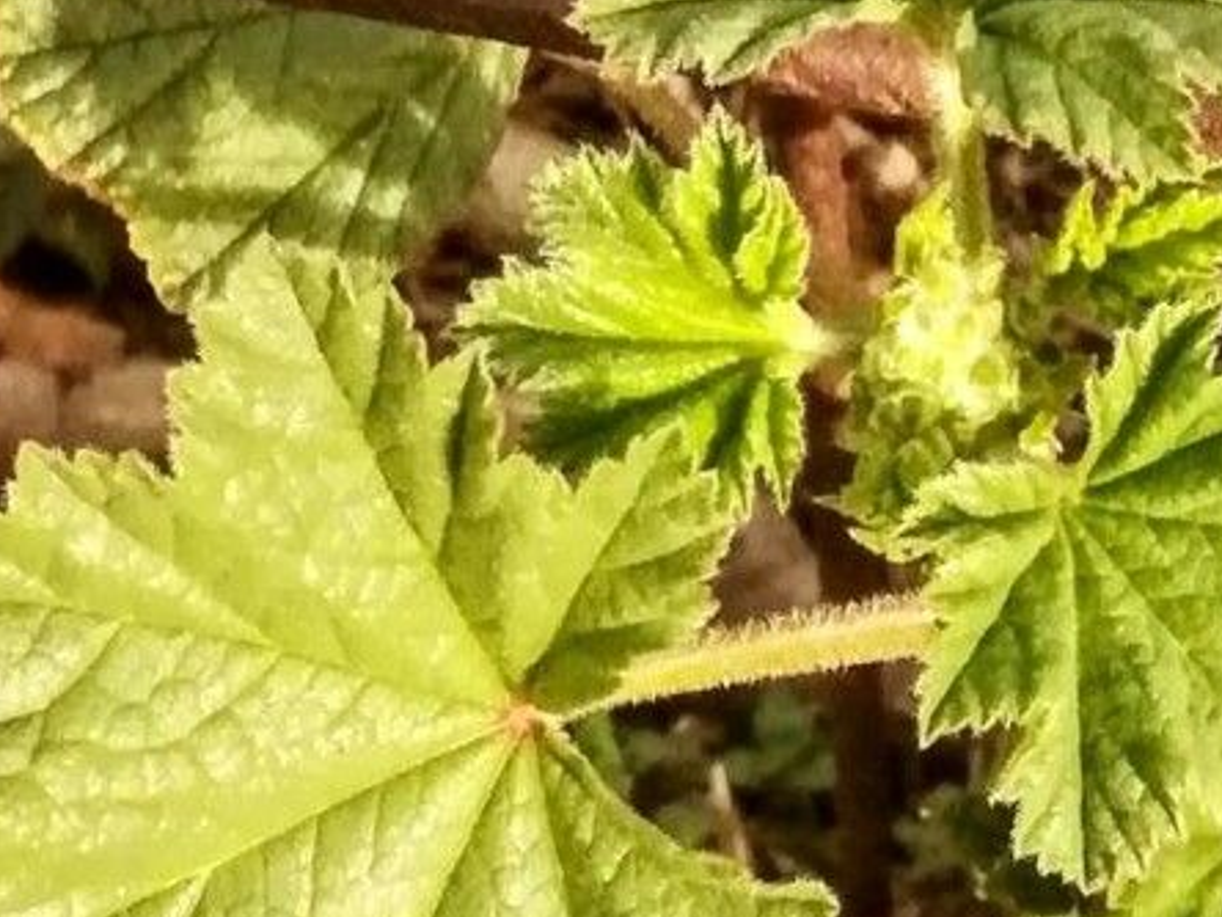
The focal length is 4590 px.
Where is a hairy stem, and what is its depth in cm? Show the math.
Pixel: (783, 651)
Edge pixels: (584, 711), (934, 618)
Size in pixels = sqrt((934 - 584)**2 + (711 - 618)**2) = 362 px
Real size ~ 2.5 cm
Depth = focal length * real size / size in pixels = 4590 * 2.5 / 362 = 31.7 cm
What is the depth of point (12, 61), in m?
0.38
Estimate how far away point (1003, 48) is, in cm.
31.5
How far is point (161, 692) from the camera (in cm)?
32.2
